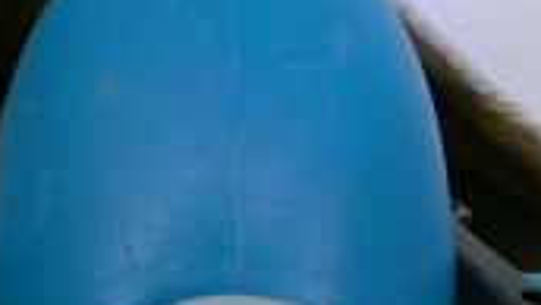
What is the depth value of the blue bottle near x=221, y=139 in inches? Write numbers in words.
Three inches
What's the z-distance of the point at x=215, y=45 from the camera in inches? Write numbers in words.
Three inches
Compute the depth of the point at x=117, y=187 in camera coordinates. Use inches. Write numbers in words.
Three inches
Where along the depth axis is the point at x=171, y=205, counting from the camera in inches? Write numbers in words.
Three inches
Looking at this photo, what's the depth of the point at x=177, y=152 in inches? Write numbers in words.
Three inches
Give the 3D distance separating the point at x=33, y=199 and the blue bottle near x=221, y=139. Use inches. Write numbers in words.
One inch
